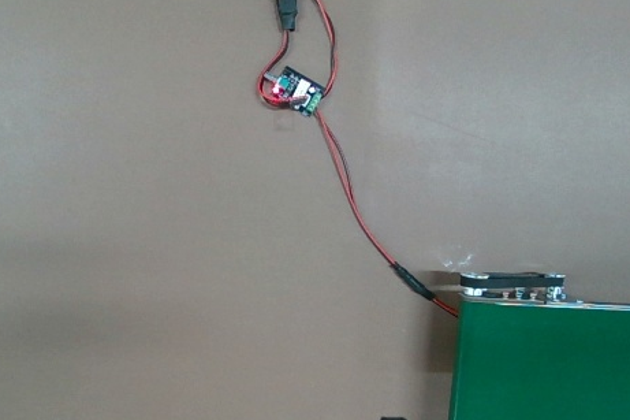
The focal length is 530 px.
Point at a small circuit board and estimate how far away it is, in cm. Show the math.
Position in the image: (293, 88)
Opposite edges: (275, 79), (318, 104)
Span in pixels = √((318 - 275)² + (104 - 79)²) = 50 px
Real span ≈ 5.2 cm
Distance from the camera = focal length · real span / span in pixels = 530 · 5.2 / 50 = 55.1 cm
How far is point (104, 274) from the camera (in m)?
0.59
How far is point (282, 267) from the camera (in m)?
0.59
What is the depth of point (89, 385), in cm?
60.2
